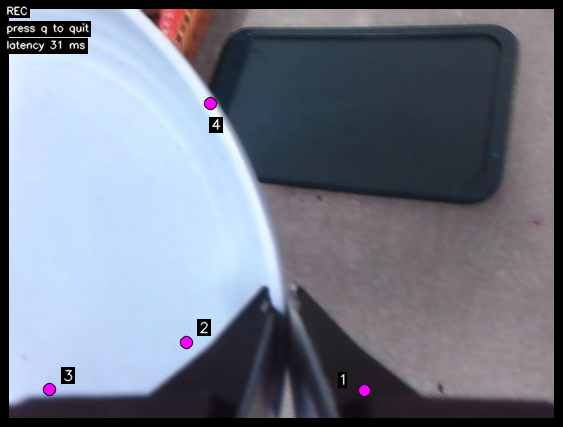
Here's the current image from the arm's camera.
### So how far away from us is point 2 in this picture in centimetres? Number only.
16.2

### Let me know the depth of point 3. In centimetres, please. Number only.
18.8

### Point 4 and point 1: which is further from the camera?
point 4

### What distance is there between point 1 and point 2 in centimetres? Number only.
9.2

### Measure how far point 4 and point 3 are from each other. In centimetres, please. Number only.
13.3

